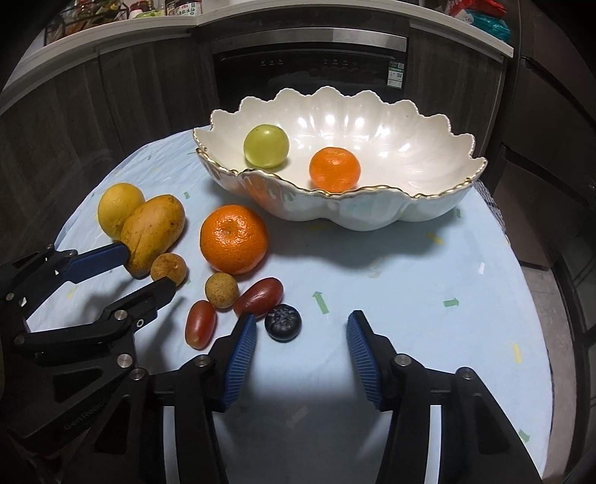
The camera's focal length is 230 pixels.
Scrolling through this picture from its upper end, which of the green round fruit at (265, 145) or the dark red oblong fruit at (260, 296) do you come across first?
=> The green round fruit.
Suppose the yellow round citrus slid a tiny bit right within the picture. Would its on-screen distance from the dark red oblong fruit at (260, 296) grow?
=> No.
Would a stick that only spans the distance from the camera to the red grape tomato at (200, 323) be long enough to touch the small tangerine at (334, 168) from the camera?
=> No.
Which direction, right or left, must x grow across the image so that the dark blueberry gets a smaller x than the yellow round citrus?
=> Left.
